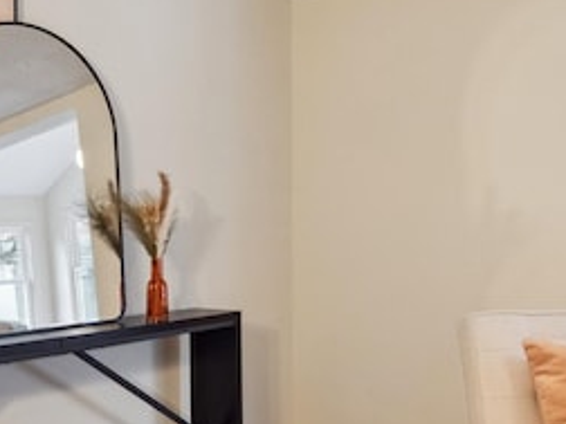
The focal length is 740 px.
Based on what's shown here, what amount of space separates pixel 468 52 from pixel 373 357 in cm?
139

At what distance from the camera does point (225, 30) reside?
10.5 ft

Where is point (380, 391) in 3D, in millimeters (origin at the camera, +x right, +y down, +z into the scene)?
(441, 809, 3291)

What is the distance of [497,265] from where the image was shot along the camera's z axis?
3044mm

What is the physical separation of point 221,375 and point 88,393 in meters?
0.49

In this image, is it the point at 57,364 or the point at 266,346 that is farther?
the point at 266,346

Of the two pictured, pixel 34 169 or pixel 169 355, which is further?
pixel 169 355

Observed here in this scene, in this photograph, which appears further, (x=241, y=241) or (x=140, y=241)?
(x=241, y=241)

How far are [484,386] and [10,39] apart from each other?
5.56ft

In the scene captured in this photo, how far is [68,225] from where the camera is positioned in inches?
94.0

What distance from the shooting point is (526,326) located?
6.73 ft

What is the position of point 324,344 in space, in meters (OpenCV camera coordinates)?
(0.20, 0.62, 3.45)

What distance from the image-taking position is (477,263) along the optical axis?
10.1ft

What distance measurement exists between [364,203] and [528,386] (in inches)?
60.1

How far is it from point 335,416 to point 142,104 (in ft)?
5.49

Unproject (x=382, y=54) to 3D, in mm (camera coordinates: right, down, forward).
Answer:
(448, -698, 3338)

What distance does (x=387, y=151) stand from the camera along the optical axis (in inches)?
131

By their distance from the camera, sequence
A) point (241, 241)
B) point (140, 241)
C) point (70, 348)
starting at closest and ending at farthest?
1. point (70, 348)
2. point (140, 241)
3. point (241, 241)

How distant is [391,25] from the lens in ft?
10.9

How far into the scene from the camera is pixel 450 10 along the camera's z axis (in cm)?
317

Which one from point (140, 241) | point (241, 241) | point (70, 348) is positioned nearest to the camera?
point (70, 348)

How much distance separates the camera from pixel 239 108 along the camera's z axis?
3.24m

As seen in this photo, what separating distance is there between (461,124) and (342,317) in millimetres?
1021
